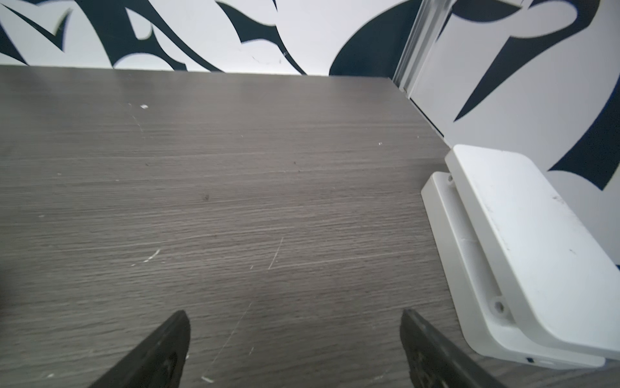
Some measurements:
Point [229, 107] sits 0.31 m from the camera.
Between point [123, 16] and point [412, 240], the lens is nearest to point [412, 240].
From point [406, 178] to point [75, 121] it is 0.39 m.
